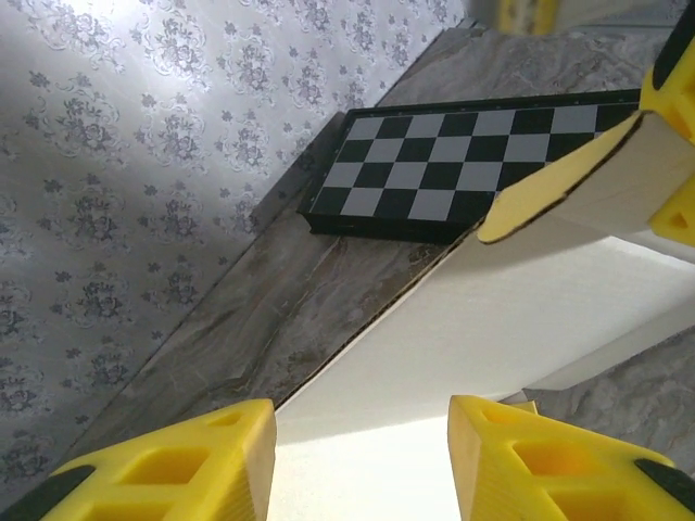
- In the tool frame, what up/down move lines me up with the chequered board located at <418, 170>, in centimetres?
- down 4.0 centimetres
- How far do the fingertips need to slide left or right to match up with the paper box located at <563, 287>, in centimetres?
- right 6.9 centimetres
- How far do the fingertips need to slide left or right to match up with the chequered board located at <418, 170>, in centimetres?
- right 6.6 centimetres
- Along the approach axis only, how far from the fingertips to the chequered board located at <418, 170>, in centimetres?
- 39.3 centimetres
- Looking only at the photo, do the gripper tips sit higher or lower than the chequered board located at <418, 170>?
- lower
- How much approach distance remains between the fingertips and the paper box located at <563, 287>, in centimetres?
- 5.7 centimetres
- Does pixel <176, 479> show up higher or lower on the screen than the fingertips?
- lower
